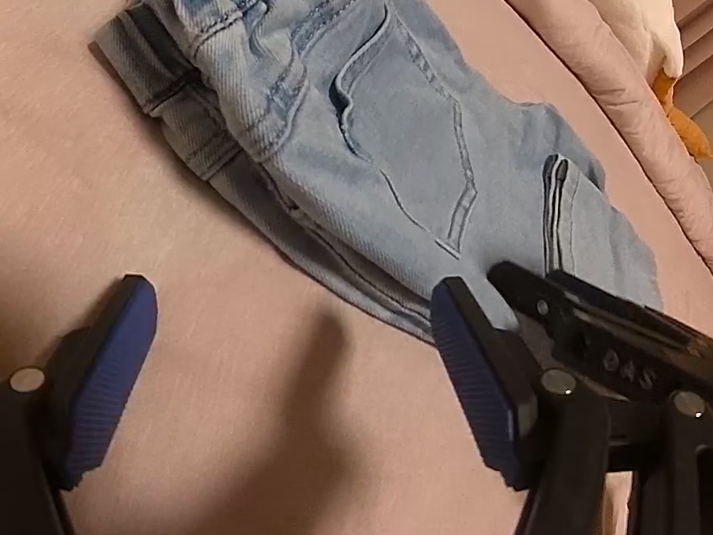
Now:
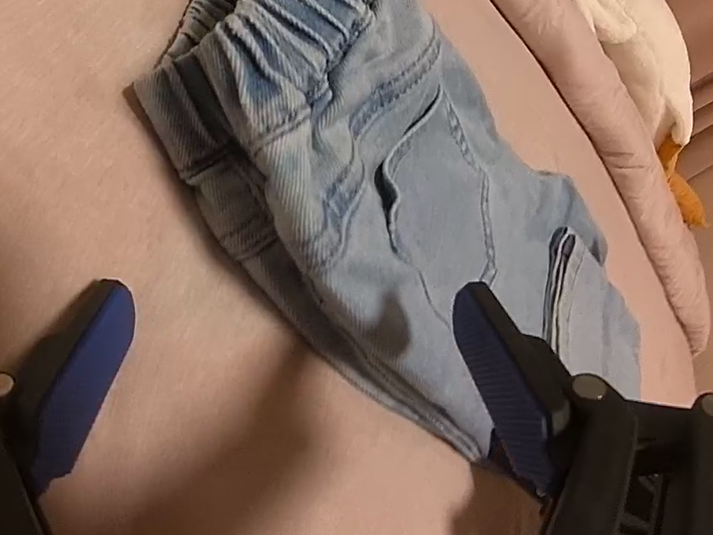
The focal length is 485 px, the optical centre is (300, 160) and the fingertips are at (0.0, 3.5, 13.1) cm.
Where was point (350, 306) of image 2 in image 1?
[307, 188]
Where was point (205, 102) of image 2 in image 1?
[159, 41]
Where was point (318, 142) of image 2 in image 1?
[256, 47]
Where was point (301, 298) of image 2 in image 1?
[271, 208]
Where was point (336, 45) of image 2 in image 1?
out of view
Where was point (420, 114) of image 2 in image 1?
[369, 35]
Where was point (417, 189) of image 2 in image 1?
[379, 109]
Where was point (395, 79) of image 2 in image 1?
out of view
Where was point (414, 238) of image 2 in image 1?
[380, 154]
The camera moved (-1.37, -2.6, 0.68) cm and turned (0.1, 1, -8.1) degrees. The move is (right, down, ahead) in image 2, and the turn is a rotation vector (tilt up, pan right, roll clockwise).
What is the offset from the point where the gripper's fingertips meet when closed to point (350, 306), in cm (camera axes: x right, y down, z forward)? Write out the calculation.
In image 1: (307, 188)
Lens distortion: small
Corrected for the turn = (307, 188) rotated by (-0.1, -1, 8.1) degrees = (294, 189)
Parallax in y = 189 − 306 = -117 px
Pixels from centre = 189 − 160 = 29 px
Depth = (focal length × move down − pixels from centre × move ahead) / parallax = (485 × (-2.6) − 29 × 0.68) / (-117) = (-1261 − 19.72) / (-117) = -1280.72 / (-117) = 10.9 cm
Right of the camera = (x − centre x) × depth / focal length = (350 − 300) × 10.9 / 485 = 1.1 cm
Down from the camera = (y − centre y) × depth / focal length = (306 − 160) × 10.9 / 485 = 3.3 cm
From the fingertips = (right, down, depth) − fingertips = (1.1, 3.3, 10.9) − (0.0, 3.5, 13.1) = (1.1, -0.2, -2.2) cm
Between the fingers? yes
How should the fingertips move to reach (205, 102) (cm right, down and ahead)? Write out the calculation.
In image 1: (159, 41)
Lens distortion: too large to triangulate
Depth by eye ≈ 12.7 cm
Right of the camera = (x − centre x) × depth / focal length = (205 − 300) × 12.7 / 485 = -2.5 cm
Down from the camera = (y − centre y) × depth / focal length = (102 − 160) × 12.7 / 485 = -1.5 cm
From the fingertips = (right, down, depth) − fingertips = (-2.5, -1.5, 12.7) − (0.0, 3.5, 13.1) = (-2.5, -5.0, -0.4) cm
Between the fingers? no
